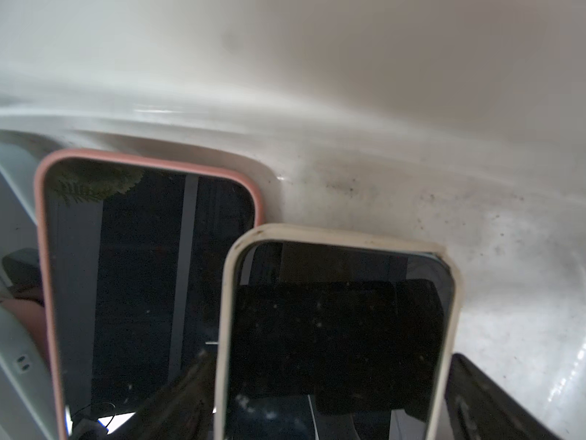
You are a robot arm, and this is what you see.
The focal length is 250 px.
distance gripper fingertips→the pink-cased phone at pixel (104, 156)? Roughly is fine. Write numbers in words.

ten centimetres

